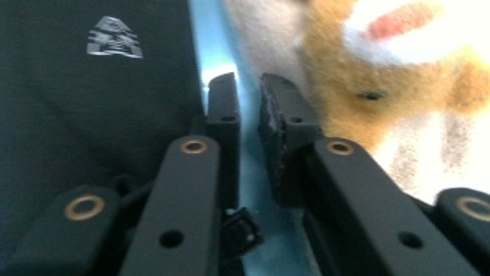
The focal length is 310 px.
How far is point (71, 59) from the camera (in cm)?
10.0
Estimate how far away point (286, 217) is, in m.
0.115
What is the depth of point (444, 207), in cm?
6.1
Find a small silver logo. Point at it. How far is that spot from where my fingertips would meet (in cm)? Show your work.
Where the fingertips would meet: pixel (256, 114), depth: about 11.2 cm
Small silver logo: pixel (112, 39), depth: about 10.4 cm
Ahead = object depth - fingertip depth = 10.4 - 11.2 = -0.8 cm
Right of the fingertips: about -4.8 cm
Down from the fingertips: about -2.5 cm
Distance = sqrt(ahead^2 + right^2 + down^2) = sqrt((-0.8)^2 + (-4.8)^2 + (-2.5)^2) = 5.5 cm
